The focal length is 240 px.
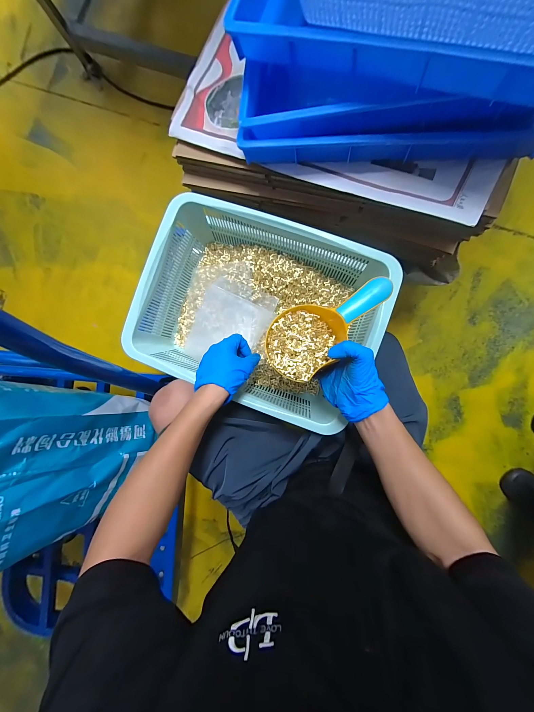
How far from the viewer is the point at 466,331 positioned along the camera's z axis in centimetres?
70.8

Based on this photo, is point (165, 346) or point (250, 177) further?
point (165, 346)

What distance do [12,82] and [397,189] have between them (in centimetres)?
134.9

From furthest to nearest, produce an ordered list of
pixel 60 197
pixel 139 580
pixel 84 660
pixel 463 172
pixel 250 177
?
pixel 60 197 > pixel 250 177 > pixel 463 172 > pixel 139 580 > pixel 84 660

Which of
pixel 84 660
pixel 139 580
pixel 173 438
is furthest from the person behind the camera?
pixel 173 438

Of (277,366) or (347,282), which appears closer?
(277,366)

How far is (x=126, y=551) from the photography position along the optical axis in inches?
9.92

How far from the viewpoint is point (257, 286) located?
47.3 cm

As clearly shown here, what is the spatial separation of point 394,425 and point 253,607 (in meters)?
0.250

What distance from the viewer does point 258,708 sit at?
16.5 cm

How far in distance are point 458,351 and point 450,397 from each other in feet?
0.454

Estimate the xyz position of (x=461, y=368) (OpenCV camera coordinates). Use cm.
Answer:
(56.7, 3.5, 70.4)

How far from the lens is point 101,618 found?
0.201 meters

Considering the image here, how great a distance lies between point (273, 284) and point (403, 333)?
0.481 meters

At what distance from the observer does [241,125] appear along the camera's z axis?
356mm

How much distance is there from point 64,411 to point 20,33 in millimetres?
1365

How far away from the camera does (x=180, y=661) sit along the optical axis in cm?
18.8

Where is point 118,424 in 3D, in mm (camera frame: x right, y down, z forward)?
(-333, 154, 542)

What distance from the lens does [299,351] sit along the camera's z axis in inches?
13.73

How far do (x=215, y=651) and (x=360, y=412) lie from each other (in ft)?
0.883

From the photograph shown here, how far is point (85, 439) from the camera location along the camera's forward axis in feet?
1.587

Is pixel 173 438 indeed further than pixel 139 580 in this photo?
Yes

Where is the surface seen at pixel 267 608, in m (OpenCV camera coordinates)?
(0.000, 0.233, 0.223)
